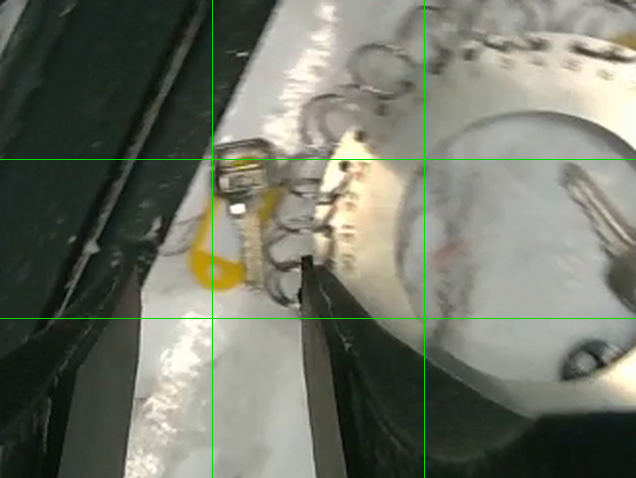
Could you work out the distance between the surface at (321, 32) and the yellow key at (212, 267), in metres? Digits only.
0.092
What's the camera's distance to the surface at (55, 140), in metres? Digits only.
0.284
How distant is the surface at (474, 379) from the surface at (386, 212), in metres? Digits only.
0.061
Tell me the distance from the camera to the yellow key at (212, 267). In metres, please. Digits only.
0.273
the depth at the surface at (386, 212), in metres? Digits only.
0.266
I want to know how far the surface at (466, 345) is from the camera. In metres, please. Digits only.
0.261
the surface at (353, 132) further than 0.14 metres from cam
Yep.
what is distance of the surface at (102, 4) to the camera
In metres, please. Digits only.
0.283
